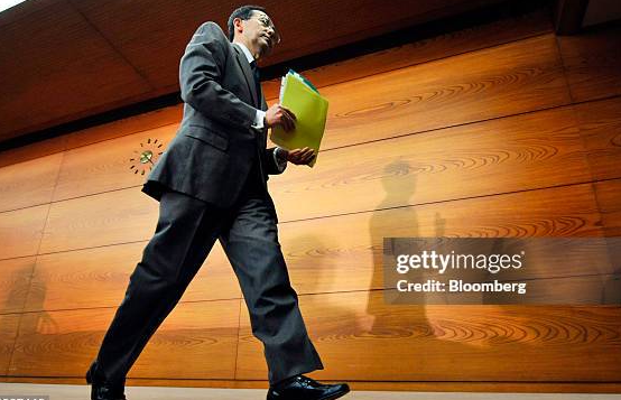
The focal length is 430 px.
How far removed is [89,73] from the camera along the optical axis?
251 cm

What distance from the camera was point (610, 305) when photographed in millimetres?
1451

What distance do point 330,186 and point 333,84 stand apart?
59 cm

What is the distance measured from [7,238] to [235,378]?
190 centimetres

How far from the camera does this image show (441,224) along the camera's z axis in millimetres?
1751

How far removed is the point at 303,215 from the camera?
6.61ft

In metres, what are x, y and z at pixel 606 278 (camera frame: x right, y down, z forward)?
(1.03, 0.27, 1.48)

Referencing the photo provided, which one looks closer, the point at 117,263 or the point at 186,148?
the point at 186,148

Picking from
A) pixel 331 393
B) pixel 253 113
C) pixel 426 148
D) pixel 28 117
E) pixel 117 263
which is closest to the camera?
pixel 331 393

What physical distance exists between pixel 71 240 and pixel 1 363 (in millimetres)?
731

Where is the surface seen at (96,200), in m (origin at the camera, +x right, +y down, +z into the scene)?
(-1.24, 0.00, 2.56)

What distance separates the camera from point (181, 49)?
91.4 inches

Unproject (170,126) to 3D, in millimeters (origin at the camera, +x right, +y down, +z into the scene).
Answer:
(-818, -435, 2567)

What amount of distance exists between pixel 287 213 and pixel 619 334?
1.36 metres

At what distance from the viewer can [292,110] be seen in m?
1.08

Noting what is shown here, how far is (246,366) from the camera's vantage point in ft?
5.99

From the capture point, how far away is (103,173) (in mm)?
2632

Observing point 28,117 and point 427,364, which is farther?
point 28,117

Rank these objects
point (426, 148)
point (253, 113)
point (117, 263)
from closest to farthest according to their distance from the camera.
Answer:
point (253, 113)
point (426, 148)
point (117, 263)

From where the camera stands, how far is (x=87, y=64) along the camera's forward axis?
244 centimetres

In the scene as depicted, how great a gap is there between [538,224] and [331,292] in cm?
85

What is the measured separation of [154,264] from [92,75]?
1.96 meters

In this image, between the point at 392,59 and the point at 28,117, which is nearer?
the point at 392,59
